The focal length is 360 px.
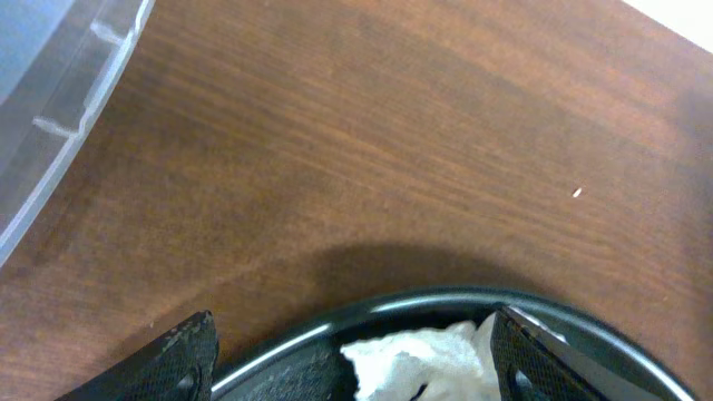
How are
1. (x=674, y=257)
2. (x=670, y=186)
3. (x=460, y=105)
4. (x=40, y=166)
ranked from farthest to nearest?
(x=670, y=186) > (x=674, y=257) > (x=460, y=105) > (x=40, y=166)

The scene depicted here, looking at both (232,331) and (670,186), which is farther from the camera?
(670,186)

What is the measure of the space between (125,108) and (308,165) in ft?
0.266

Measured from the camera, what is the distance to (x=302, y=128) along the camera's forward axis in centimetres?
17.7

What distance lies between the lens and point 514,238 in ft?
0.652

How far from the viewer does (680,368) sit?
211mm

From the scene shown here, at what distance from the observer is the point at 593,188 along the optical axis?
0.232m

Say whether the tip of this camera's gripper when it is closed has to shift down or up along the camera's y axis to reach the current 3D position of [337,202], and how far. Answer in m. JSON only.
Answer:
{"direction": "up", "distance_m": 0.033}

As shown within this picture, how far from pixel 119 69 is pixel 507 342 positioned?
180 mm

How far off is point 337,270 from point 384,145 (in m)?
0.070

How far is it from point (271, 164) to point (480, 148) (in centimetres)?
12.1

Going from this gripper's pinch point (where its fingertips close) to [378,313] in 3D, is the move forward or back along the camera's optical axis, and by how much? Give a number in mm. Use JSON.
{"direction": "forward", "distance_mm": 45}

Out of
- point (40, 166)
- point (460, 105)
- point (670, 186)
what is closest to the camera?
point (40, 166)

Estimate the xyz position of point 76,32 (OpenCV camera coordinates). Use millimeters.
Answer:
(-119, -71, 151)

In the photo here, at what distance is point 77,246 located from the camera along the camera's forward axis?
13.2 cm

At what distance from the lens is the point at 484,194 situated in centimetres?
20.2

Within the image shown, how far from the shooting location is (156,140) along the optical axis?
0.502 feet

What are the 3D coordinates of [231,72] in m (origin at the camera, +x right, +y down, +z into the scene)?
(-0.061, -0.062, 0.174)

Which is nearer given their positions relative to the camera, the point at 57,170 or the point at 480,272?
the point at 57,170

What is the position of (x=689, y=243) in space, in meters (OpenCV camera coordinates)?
(0.229, 0.029, 0.247)

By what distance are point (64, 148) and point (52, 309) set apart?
0.196 feet

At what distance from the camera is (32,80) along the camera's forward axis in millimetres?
140

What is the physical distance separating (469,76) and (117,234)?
0.676ft

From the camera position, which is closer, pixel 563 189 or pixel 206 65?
pixel 206 65

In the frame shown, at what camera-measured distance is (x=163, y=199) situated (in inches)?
5.78

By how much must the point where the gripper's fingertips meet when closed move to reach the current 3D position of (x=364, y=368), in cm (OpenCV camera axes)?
(0.4, 2.6, 3.4)

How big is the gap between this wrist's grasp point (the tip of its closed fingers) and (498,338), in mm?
37
